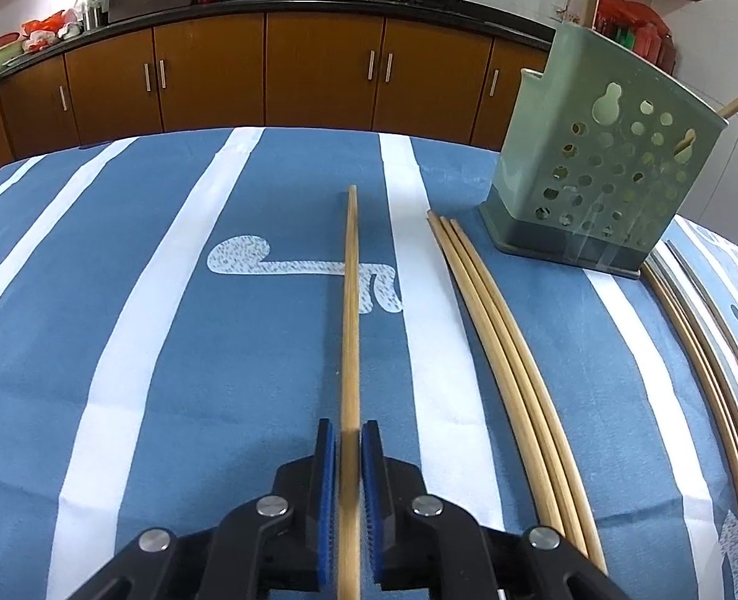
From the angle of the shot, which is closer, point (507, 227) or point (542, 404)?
point (542, 404)

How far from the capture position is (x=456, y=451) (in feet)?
0.422

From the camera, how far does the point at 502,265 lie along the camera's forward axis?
0.214 m

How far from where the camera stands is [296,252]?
196 mm

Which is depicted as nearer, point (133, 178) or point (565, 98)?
point (565, 98)

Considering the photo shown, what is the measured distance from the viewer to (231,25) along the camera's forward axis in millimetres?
928

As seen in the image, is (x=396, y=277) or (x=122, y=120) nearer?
(x=396, y=277)

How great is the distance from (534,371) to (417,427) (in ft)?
0.197

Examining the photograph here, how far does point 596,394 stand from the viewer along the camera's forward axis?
15.5 centimetres

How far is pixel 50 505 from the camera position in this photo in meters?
0.085

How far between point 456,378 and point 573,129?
0.142 m

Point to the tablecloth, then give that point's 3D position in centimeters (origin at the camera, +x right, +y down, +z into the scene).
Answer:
(100, 340), at (-12.0, 1.5, 14.0)

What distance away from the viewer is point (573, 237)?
21.4 centimetres

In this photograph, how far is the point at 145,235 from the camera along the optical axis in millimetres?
194

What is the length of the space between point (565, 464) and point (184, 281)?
188mm

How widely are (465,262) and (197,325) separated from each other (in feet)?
0.456

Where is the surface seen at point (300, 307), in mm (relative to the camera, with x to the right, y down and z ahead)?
(-30, 3, 169)

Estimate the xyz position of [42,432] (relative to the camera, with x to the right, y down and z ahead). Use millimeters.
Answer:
(-131, 49, 104)
